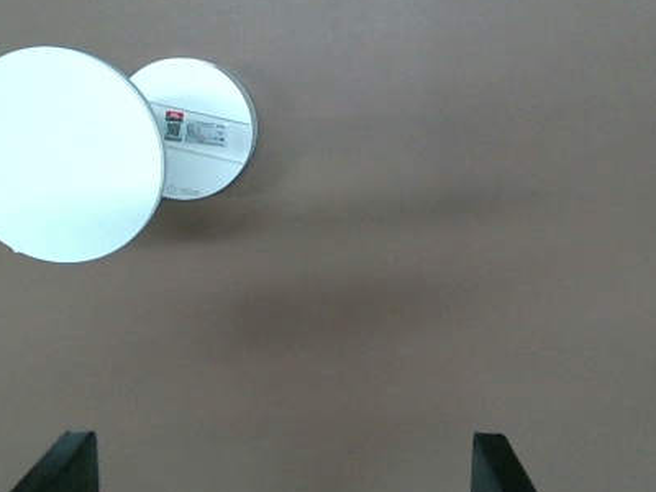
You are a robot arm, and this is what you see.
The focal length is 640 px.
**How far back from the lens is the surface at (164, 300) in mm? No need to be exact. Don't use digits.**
Five hundred ninety-five millimetres

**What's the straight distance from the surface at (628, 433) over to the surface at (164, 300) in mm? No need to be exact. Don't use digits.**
Four hundred sixty-nine millimetres

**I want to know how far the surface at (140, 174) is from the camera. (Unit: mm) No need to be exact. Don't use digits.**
Three hundred thirty-five millimetres

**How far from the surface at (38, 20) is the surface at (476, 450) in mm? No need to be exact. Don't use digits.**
Five hundred twenty-seven millimetres

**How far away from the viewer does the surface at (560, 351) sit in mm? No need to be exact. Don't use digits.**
Six hundred ten millimetres

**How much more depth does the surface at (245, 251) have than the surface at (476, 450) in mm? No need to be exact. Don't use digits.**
Four hundred thirty-four millimetres

